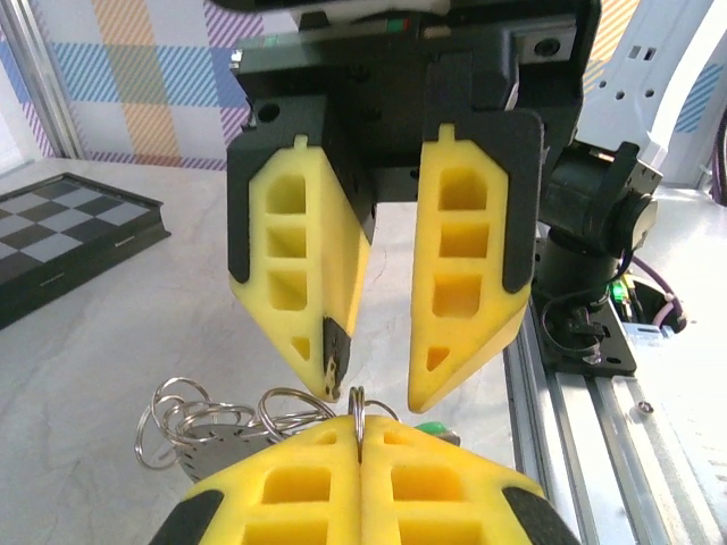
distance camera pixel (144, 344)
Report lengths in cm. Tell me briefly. 37 centimetres.
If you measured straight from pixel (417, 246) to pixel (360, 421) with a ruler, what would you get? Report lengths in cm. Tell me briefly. Looks like 4 centimetres.
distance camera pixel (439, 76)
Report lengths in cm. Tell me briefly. Maybe 10 centimetres.
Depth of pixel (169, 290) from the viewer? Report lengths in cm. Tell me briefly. Pixel (169, 290) sits about 44 centimetres away.
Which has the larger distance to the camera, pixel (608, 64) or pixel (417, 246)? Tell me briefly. My answer is pixel (608, 64).
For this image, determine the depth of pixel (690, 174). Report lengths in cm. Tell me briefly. Looks like 64 centimetres.
